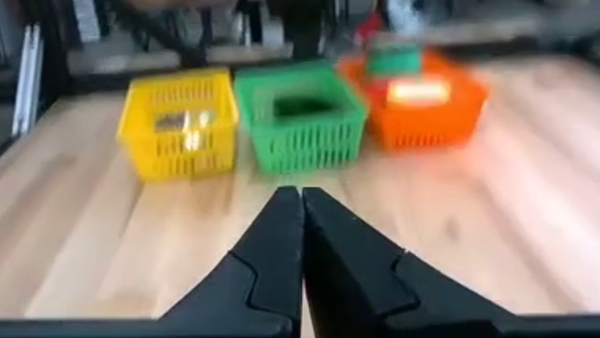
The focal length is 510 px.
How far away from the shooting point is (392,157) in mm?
495

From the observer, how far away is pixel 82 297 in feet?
1.146

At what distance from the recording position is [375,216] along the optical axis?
16.34 inches

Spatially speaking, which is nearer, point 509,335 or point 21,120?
point 509,335

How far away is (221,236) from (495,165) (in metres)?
0.250

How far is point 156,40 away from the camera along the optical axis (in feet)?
2.334

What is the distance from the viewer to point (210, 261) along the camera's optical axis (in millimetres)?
377

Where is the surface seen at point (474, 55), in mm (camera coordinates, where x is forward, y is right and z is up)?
(719, 241, 158)

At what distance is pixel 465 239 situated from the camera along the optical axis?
38.4cm

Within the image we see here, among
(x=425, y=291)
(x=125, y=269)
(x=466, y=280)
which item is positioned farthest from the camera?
(x=125, y=269)

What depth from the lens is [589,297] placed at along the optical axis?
0.328 meters

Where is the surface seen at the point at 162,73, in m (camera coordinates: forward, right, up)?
(0.724, -0.198, 0.139)

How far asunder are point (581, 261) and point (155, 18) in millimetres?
594

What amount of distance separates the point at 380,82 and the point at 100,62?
1.463 ft

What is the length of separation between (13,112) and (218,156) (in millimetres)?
344

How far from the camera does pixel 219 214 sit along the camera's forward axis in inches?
16.91

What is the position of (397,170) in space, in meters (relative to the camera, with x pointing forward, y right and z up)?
(0.474, 0.087, -0.001)

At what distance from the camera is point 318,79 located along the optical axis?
58.3 centimetres

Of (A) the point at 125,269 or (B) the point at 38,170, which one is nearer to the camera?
(A) the point at 125,269

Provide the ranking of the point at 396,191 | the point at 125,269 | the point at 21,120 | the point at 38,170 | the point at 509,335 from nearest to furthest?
the point at 509,335 → the point at 125,269 → the point at 396,191 → the point at 38,170 → the point at 21,120

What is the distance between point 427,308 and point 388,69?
50.3 cm

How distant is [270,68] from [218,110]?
0.148 meters

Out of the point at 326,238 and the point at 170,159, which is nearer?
the point at 326,238
